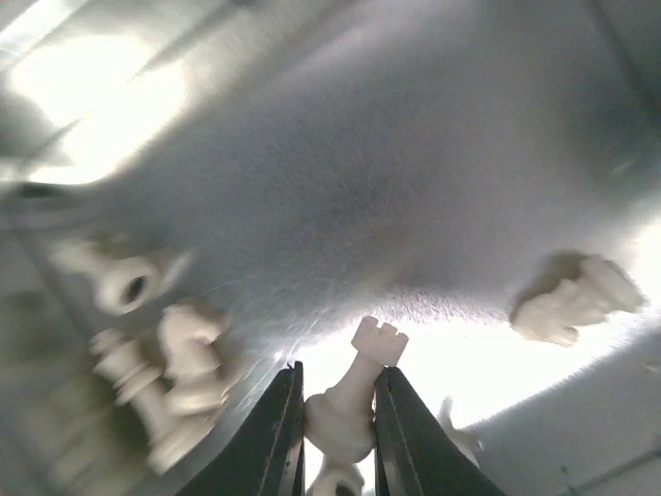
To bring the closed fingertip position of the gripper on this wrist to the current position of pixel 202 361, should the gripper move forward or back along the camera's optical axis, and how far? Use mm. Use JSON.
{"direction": "forward", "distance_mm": 28}

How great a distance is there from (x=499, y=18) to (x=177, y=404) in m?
0.145

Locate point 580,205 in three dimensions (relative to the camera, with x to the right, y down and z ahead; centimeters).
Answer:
(7.4, -1.3, 11.6)

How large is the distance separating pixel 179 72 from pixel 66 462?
125 millimetres

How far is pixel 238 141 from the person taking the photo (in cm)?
12.5

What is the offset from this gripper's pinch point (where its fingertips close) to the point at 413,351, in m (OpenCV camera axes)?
(0.024, -0.001, 0.031)

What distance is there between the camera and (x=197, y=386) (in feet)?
0.393

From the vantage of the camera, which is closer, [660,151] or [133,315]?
[660,151]

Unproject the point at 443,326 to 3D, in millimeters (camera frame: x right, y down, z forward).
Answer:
(36, 24, 124)

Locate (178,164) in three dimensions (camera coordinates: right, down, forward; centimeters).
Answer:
(-4.7, -2.7, 12.8)

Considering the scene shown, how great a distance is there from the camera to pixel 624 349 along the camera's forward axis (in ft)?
0.390

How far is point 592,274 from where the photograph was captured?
0.359 feet

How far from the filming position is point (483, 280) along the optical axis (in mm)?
122

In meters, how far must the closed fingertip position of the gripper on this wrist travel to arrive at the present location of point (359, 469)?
0.052

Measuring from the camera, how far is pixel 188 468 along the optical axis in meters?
0.135

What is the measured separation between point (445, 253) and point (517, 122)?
43mm

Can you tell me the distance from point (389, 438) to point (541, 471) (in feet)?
0.292

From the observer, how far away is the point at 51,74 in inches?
5.01

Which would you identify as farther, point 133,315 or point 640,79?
point 133,315

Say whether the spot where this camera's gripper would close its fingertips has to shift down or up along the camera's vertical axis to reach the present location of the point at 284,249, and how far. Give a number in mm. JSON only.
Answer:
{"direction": "up", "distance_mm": 33}

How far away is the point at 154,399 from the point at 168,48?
0.353 ft

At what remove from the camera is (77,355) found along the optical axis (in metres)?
0.126

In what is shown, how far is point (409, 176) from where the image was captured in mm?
121

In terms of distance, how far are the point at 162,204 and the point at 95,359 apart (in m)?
0.054
